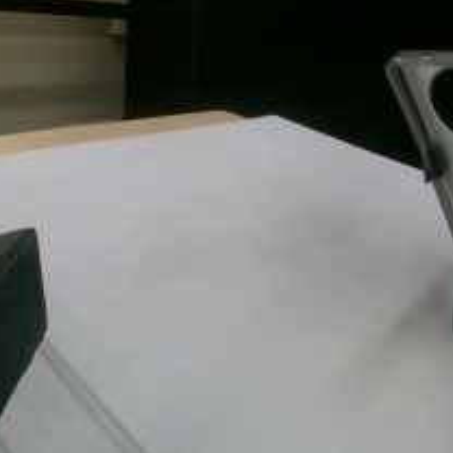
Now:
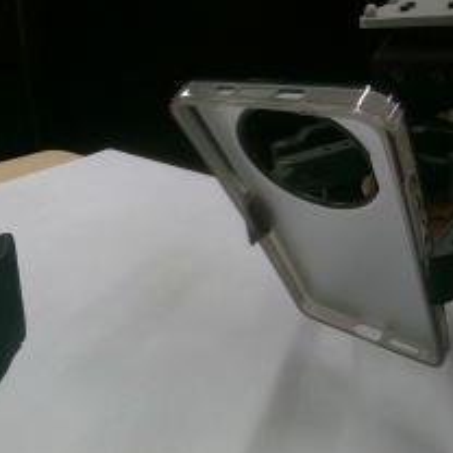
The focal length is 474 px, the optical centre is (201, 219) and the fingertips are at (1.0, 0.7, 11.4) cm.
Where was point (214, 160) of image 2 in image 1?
[409, 110]
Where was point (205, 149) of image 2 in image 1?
[404, 101]
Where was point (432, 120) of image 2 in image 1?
out of view
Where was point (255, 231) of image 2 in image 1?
[431, 172]
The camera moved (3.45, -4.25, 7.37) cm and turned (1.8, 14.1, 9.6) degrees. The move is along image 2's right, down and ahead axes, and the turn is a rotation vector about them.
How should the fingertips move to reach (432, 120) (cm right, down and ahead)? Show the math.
In image 1: out of view, so can't triangulate
Estimated depth ≈ 23.4 cm
Right of the camera = (x − centre x) × depth / focal length = (432 − 201) × 23.4 / 474 = 11.4 cm
Down from the camera = (y − centre y) × depth / focal length = (120 − 219) × 23.4 / 474 = -4.9 cm
Offset = (right, down, depth) − fingertips = (11.4, -4.9, 23.4) − (1.0, 0.7, 11.4) = (10.4, -5.6, 12.0) cm
Between the fingers? no
